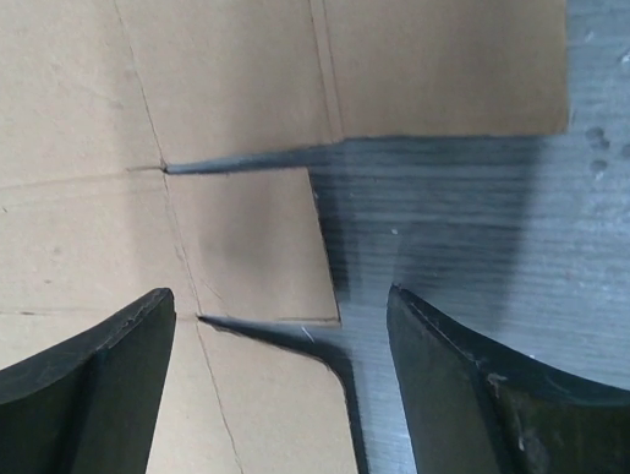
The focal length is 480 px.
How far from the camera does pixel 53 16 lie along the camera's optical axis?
0.152 metres

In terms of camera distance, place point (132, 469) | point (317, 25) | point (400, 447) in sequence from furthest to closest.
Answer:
point (400, 447) → point (317, 25) → point (132, 469)

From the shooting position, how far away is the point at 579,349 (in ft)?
0.471

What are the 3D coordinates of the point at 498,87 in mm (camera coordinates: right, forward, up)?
(46, 123, 37)

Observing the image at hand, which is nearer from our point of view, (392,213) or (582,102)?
(582,102)

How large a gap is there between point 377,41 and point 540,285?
0.267 feet

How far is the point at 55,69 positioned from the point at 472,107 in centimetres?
13.7

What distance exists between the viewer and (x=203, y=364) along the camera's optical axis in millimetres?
195

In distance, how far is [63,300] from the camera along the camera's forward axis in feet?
0.679

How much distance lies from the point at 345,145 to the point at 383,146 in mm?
11

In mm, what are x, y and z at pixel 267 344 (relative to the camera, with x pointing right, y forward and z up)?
(-18, 180, -40)

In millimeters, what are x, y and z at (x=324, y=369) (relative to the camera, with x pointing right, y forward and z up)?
(3, 176, -48)

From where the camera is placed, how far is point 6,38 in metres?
0.161

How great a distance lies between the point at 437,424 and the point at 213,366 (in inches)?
4.47

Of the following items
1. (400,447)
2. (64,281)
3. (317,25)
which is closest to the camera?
(317,25)

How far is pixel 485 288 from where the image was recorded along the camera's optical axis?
145 millimetres

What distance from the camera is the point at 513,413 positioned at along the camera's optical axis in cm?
6.9

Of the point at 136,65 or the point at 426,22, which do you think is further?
the point at 136,65

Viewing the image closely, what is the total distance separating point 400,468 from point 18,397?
0.154m

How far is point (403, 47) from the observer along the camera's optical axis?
125mm

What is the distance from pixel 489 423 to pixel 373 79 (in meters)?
0.090

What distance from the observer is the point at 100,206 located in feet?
0.584

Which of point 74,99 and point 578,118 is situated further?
point 74,99
